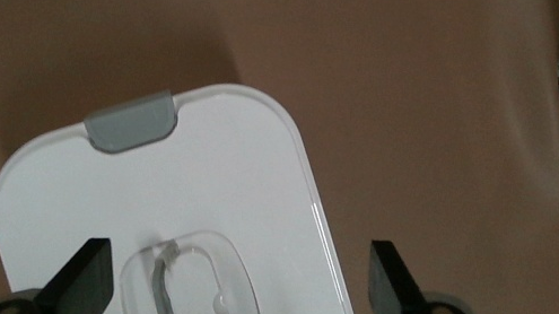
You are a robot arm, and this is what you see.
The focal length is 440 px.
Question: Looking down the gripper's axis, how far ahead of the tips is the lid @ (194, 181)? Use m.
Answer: about 0.163 meters

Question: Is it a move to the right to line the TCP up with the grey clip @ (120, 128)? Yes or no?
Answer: no

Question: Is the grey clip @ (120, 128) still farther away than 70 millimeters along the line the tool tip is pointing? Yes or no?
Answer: yes

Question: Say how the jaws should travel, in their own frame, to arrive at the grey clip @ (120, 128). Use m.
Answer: left 0.095 meters / up 0.028 meters / forward 0.151 meters

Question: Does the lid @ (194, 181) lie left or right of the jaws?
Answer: left

